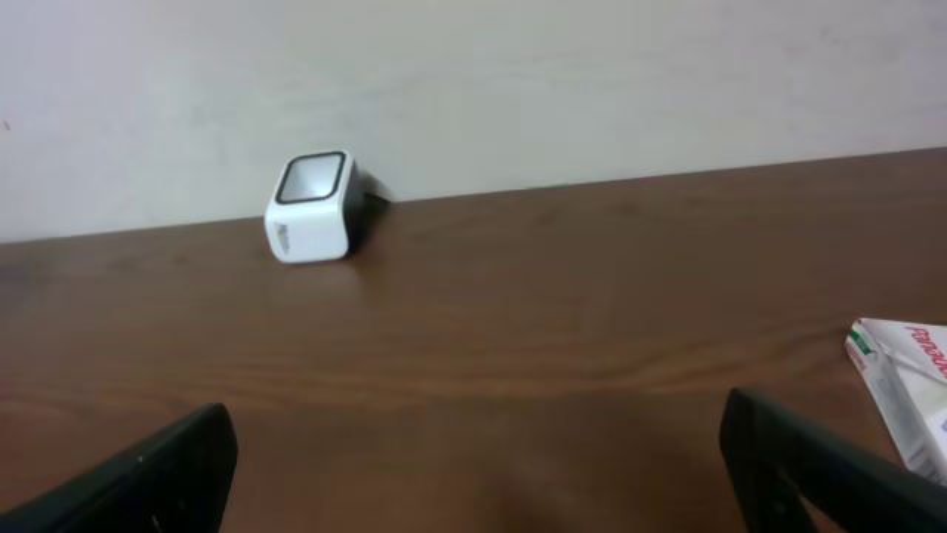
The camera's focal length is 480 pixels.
Looking at this frame, how far are the fingertips from the white Panadol box seen at (895,348)?
A. 610mm
B. 292mm
C. 140mm
-> B.
